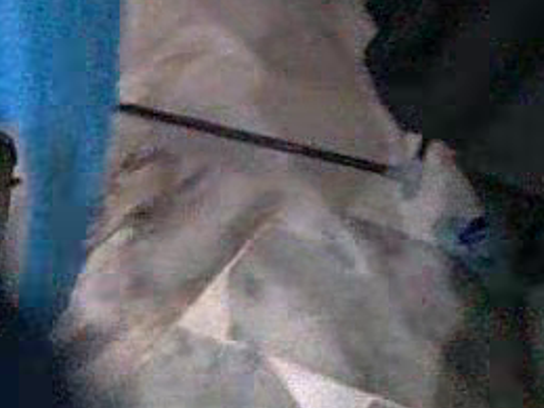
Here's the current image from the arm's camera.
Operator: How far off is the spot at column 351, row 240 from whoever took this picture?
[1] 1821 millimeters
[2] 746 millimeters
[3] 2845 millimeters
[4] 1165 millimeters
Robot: [4]
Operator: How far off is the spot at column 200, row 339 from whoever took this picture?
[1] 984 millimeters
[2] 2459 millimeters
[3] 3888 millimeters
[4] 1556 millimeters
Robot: [1]
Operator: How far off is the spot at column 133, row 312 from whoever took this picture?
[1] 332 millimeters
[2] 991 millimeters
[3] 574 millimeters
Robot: [2]
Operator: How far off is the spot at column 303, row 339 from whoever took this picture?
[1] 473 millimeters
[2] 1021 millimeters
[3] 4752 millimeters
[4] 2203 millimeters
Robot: [2]
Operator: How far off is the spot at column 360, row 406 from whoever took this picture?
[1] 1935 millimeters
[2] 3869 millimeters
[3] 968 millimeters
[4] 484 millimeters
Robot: [3]
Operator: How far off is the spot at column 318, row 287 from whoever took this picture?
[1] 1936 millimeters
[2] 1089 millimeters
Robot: [2]
